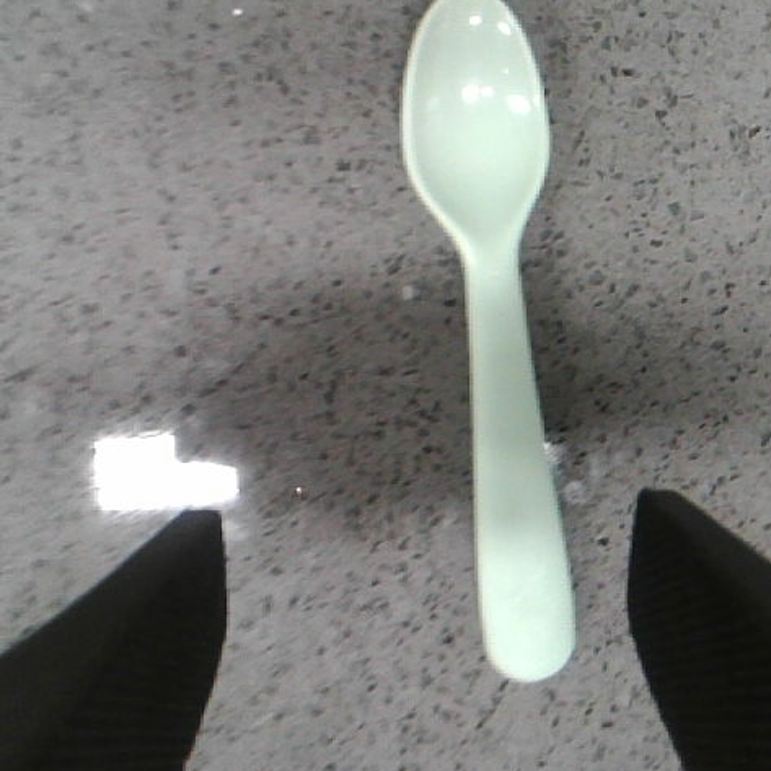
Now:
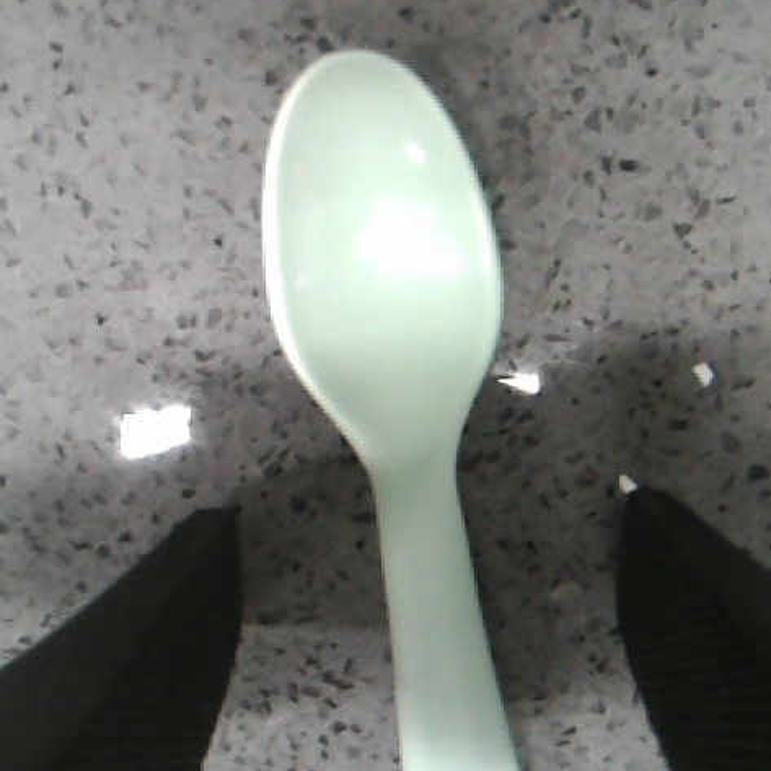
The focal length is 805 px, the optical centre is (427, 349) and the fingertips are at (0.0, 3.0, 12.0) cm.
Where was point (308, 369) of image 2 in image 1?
[425, 186]
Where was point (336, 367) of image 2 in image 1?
[444, 187]
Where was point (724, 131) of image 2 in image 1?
[685, 52]
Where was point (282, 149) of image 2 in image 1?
[421, 42]
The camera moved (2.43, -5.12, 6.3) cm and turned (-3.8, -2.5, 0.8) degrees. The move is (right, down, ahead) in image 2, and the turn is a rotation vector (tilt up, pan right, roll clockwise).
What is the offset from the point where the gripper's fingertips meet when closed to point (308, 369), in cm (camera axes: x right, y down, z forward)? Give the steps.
Same point in image 1: (425, 186)
Lens distortion: small
Corrected for the turn = (425, 186) rotated by (3.8, 2.5, -0.8) degrees = (458, 129)
Disparity in y = 129 - 369 = -240 px
Pixels from centre = 129 - 349 = -220 px
Depth = (focal length · move down - pixels from centre · move ahead) / disparity = (805 · (-5.12) - (-220) · 6.3) / (-240) = (-4121.6 - (-1386)) / (-240) = -2735.6 / (-240) = 11.4 cm
Right of the camera = (x - centre x) · depth / focal length = (308 - 427) · 11.4 / 805 = -1.7 cm
Down from the camera = (y - centre y) · depth / focal length = (369 - 349) · 11.4 / 805 = 0.3 cm
From the fingertips = (right, down, depth) - fingertips = (-1.7, 0.3, 11.4) - (0.0, 3.0, 12.0) = (-1.7, -2.7, -0.6) cm
Between the fingers? no
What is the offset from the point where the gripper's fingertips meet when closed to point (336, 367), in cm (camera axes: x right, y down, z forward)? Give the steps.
Same point in image 1: (444, 187)
Lens distortion: small
Corrected for the turn = (444, 187) rotated by (3.8, 2.5, -0.8) degrees = (477, 130)
Disparity in y = 130 - 367 = -237 px
Pixels from centre = 130 - 349 = -219 px
Depth = (focal length · move down - pixels from centre · move ahead) / disparity = (805 · (-5.12) - (-219) · 6.3) / (-237) = (-4121.6 - (-1379.7)) / (-237) = -2741.9 / (-237) = 11.6 cm
Right of the camera = (x - centre x) · depth / focal length = (336 - 427) · 11.6 / 805 = -1.3 cm
Down from the camera = (y - centre y) · depth / focal length = (367 - 349) · 11.6 / 805 = 0.3 cm
From the fingertips = (right, down, depth) - fingertips = (-1.3, 0.3, 11.6) - (0.0, 3.0, 12.0) = (-1.3, -2.7, -0.4) cm
Between the fingers? no
